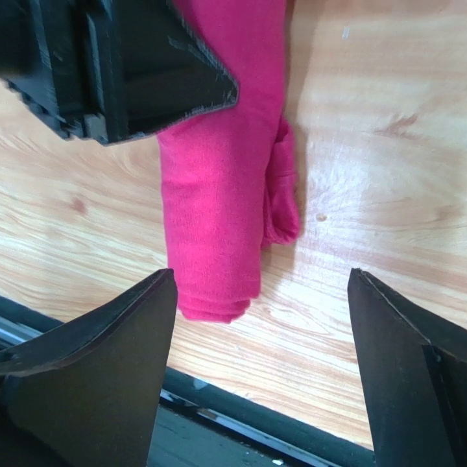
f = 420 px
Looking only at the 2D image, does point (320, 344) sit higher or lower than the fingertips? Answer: lower
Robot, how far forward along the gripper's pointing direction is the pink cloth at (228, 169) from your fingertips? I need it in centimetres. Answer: 9 centimeters
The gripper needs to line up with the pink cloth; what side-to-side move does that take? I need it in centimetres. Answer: left: 2 centimeters
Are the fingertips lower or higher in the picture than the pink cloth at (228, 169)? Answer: lower
